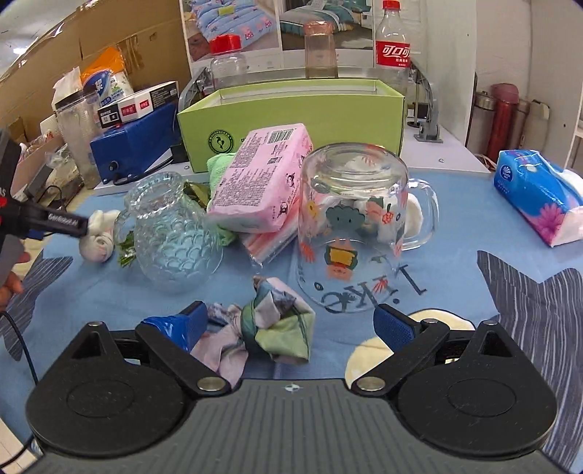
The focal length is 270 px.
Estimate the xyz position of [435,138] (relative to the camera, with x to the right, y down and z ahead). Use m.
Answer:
(0.233, -0.164, 0.379)

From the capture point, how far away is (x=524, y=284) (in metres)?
0.180

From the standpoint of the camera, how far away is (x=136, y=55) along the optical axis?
46.1 centimetres

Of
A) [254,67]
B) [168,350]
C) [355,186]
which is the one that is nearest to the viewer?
[168,350]

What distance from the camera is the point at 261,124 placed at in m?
0.301

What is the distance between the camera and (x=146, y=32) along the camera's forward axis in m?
0.424

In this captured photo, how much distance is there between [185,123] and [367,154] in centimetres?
24.9

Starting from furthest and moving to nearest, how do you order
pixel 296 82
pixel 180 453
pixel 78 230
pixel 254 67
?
pixel 254 67 → pixel 296 82 → pixel 78 230 → pixel 180 453

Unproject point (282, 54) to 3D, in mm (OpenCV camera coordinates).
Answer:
(-21, -384, 474)

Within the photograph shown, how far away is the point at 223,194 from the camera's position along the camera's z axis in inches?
8.95

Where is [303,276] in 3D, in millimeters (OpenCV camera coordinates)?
(8, 28, 199)

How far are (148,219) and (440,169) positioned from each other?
1.114 feet

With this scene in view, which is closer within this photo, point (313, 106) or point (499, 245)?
point (499, 245)

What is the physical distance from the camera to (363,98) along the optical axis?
0.881ft

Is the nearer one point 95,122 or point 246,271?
point 246,271

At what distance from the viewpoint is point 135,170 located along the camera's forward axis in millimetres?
375

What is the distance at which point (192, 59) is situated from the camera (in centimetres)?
46.9

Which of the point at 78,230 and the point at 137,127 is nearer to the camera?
the point at 78,230

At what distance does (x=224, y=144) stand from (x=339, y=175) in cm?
22.1

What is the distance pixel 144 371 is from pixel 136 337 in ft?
0.085

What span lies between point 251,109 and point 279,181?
138mm

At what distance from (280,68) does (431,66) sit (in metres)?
0.328

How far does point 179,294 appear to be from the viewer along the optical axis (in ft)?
0.706
